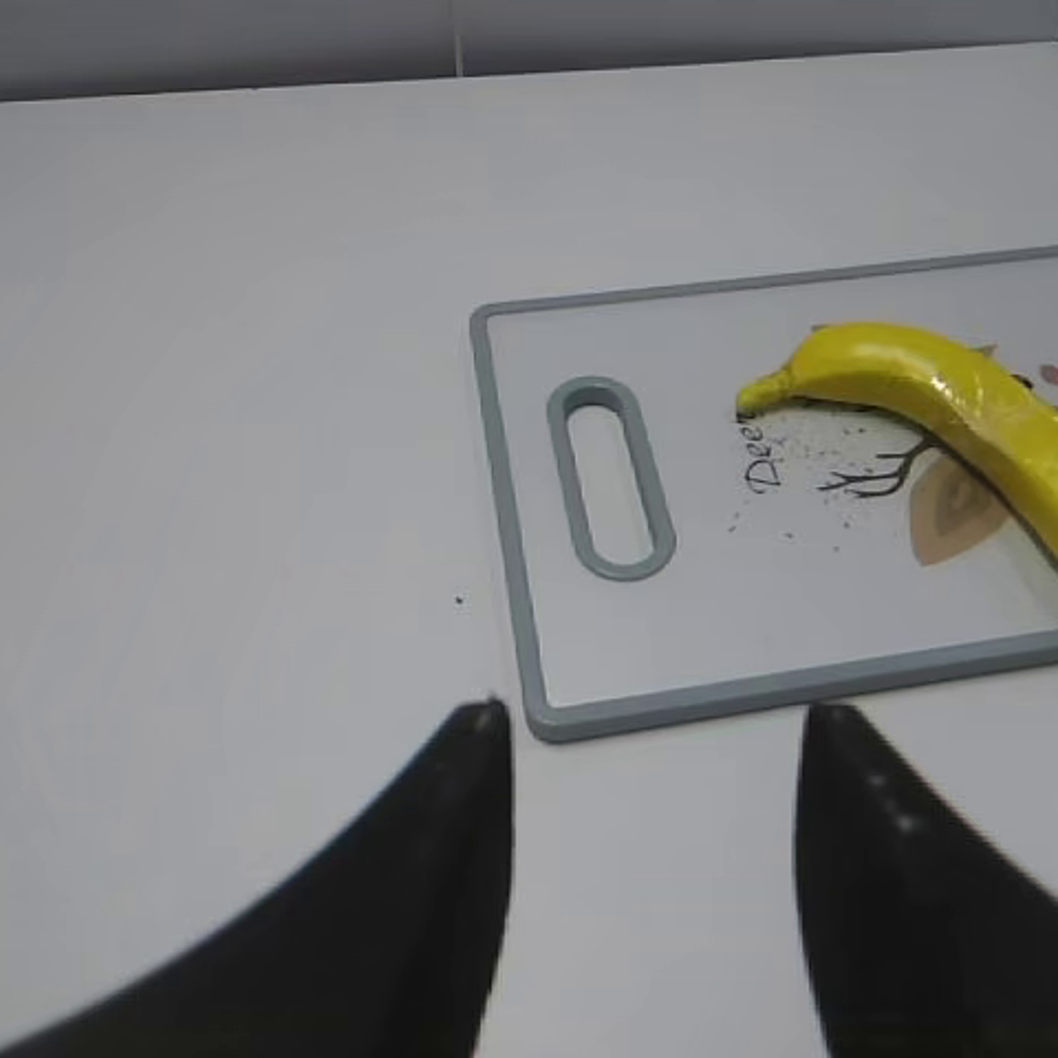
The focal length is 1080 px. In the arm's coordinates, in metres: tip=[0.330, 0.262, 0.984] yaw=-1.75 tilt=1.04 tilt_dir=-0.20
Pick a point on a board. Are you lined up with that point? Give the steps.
Board: pixel (587, 715)
Spot straight below the gripper: below the image
Gap right in the image ≈ -0.009 m
Gap up in the image ≈ 0.122 m
Image right, in the arm's axes = (cos(yaw), sin(yaw)) = (cos(-1.75), sin(-1.75)) = (-0.178, -0.984)
Image up, in the arm's axes = (-sin(yaw), cos(yaw)) = (0.984, -0.178)
Move = gap right × image right + gap up × image up = -0.009 × (-0.178, -0.984) + 0.122 × (0.984, -0.178) = (0.122, -0.013) m
New position = tip + move = (0.330, 0.262) + (0.122, -0.013) = (0.452, 0.249) m
Distance to move = √(0.122² + (-0.013)²) = 0.123 m
Lined up (within 0.02 m)? 0.123 ≥ 0.02, so no
